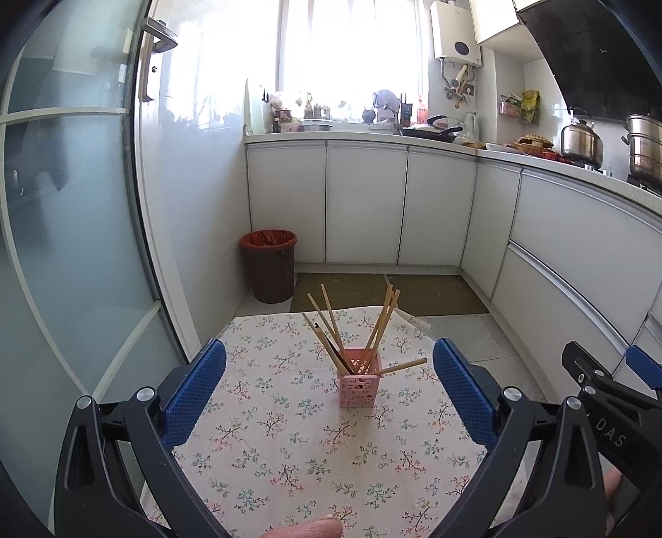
depth gap the spot at (477, 205) vs the floral tablecloth at (290, 447):
82 centimeters
lens-to-pink perforated holder at (359, 388) distance:
42 centimeters
camera-to-spot at (516, 316) distance:
86 centimeters
larger camera distance the spot at (164, 320) or the spot at (346, 226):
the spot at (346, 226)
the spot at (188, 355) distance from lens:
51 centimeters
the spot at (292, 155) depth (from camera):
115 centimeters
3D distance between the pink perforated holder at (359, 388) and the floral tablecloth at (290, 447):
17 centimeters
viewer distance to the spot at (293, 171):
119 centimeters
